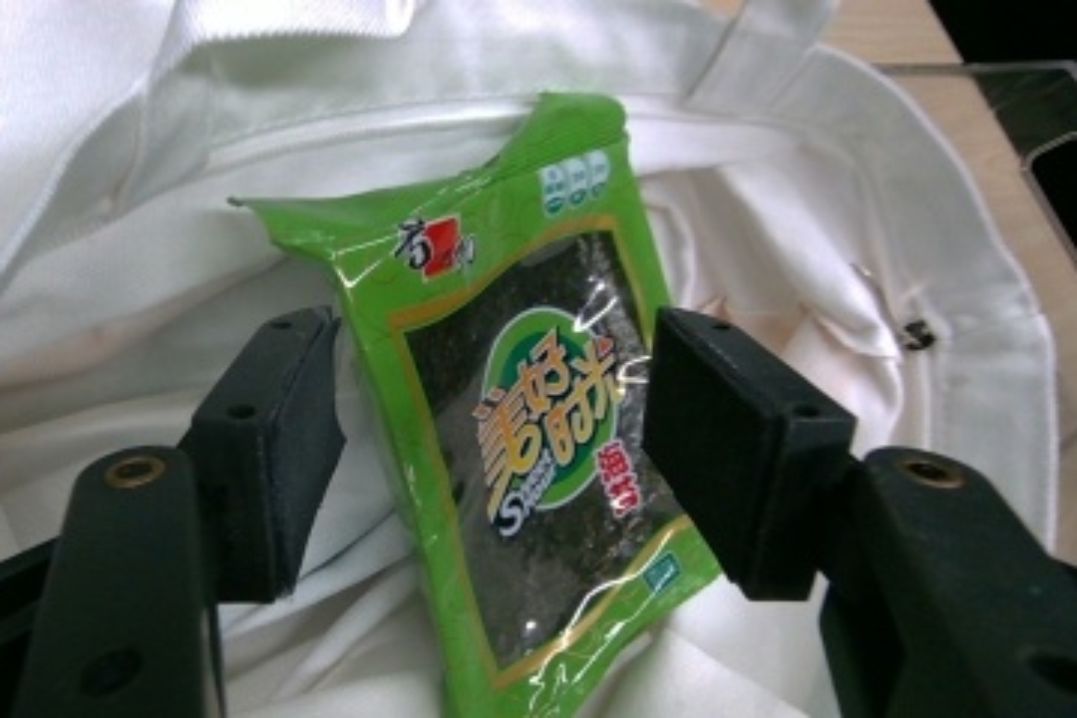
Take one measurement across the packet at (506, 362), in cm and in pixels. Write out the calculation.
Real span ≈ 12.9 cm
Opposite edges: (442, 180), (611, 659)
Span in the image = √((611 − 442)² + (659 − 180)²) = 508 px
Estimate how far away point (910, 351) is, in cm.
20.6
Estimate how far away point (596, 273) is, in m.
0.175
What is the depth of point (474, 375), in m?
0.146
